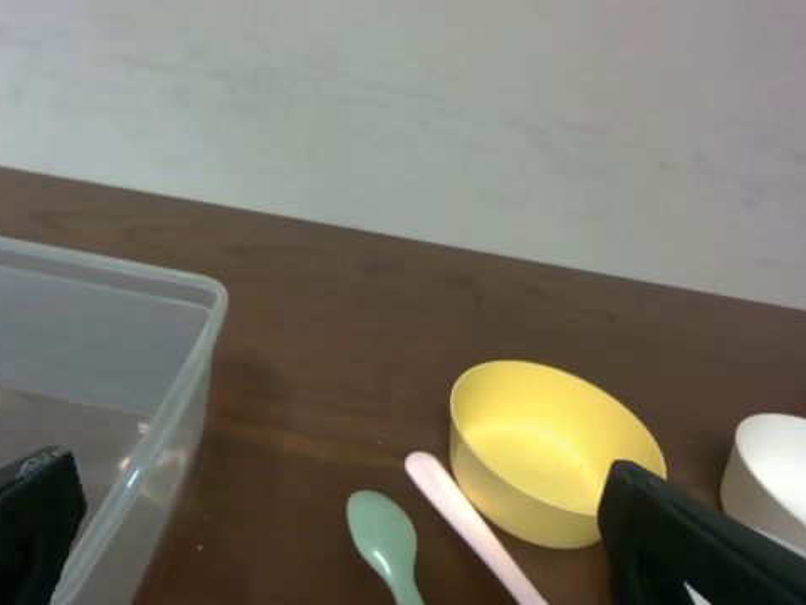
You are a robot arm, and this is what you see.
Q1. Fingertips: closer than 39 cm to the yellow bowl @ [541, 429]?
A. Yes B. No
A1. A. Yes

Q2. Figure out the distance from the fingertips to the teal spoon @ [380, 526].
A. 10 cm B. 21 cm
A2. B. 21 cm

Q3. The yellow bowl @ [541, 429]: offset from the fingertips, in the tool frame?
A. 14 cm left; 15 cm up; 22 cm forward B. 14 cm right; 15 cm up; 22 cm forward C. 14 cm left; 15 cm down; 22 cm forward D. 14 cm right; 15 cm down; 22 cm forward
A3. D. 14 cm right; 15 cm down; 22 cm forward

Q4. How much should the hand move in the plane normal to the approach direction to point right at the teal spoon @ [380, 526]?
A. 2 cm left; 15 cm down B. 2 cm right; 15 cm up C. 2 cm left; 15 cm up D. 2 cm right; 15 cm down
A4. D. 2 cm right; 15 cm down

